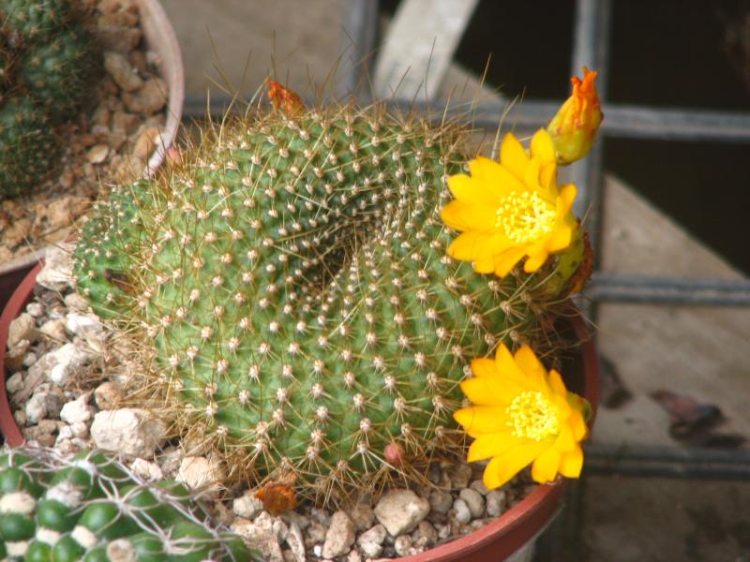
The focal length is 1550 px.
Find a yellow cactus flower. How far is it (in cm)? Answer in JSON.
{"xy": [522, 418], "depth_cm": 33.1}
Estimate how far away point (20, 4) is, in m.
0.410
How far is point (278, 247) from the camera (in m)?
0.339
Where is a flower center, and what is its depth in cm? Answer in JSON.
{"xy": [525, 216], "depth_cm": 33.1}
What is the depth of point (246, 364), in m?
0.335
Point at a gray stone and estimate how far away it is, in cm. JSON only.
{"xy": [128, 432], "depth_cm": 35.7}
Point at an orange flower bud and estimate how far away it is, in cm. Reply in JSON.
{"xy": [577, 120], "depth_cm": 33.6}
